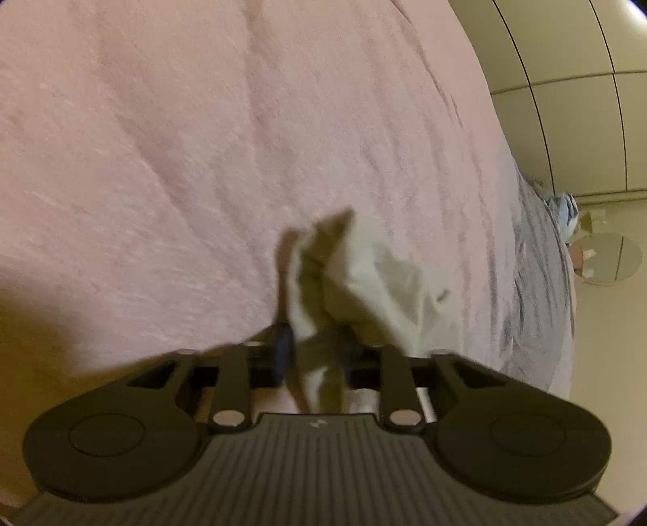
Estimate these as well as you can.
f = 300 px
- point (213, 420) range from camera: 0.060 meters.
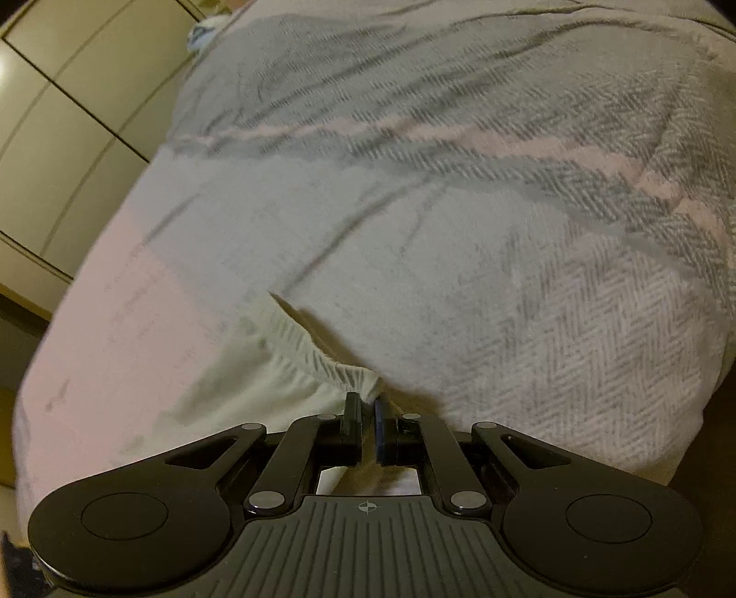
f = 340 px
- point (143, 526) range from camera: 0.041 meters.
